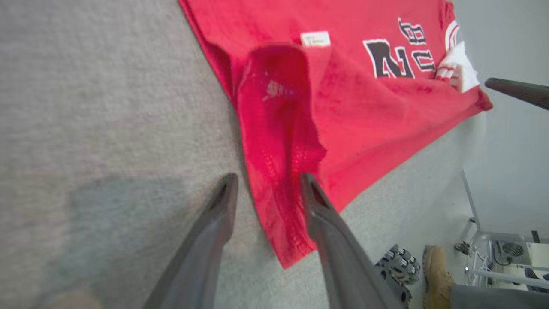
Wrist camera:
(1) In this picture, how far from the camera is pixel [173, 87]?
1) 10.2 centimetres 2) 16.3 centimetres 3) 6.3 centimetres
Solution: 1
(2) Where along the depth axis is pixel [475, 231], counting from the camera?
1) 114.6 centimetres 2) 55.7 centimetres
Solution: 1
(3) I want to know how far pixel [137, 278] is from the camera.
1) 8.7 centimetres 2) 3.2 centimetres 3) 5.3 centimetres 4) 14.5 centimetres
Solution: 1
